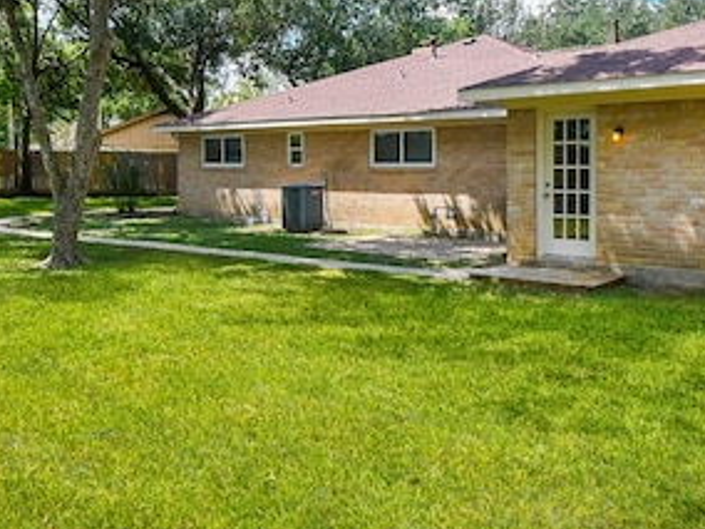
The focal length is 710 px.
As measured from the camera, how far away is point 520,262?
994 centimetres

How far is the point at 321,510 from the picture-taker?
11.5 feet

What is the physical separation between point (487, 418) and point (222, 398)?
1.78 metres

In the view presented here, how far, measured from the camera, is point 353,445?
4186 millimetres

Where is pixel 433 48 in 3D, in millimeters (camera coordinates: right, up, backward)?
(2175, 5788, -18244)

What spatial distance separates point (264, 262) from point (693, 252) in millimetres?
6290

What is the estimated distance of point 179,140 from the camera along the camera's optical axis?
20.6m

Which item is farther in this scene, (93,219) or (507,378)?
(93,219)

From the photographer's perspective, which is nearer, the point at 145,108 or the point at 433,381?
the point at 433,381

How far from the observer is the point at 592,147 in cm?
903

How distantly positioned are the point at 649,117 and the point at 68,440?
7.15 m

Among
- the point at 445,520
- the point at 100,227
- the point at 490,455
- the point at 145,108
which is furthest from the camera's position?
the point at 145,108

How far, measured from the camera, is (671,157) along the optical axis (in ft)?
27.0

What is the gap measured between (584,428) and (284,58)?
2532cm

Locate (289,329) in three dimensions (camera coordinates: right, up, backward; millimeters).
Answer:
(-550, -562, -6942)

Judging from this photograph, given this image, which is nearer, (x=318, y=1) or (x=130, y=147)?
(x=318, y=1)

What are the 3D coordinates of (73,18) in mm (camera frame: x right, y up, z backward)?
(-8551, 7725, -22496)

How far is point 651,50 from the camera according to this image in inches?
340

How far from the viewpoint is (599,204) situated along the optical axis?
354 inches

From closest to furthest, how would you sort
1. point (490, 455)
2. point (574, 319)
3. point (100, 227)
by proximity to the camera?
1. point (490, 455)
2. point (574, 319)
3. point (100, 227)

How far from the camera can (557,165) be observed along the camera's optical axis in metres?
9.46

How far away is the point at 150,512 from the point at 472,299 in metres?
5.08

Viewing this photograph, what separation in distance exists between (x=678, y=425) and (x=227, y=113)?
1682 centimetres
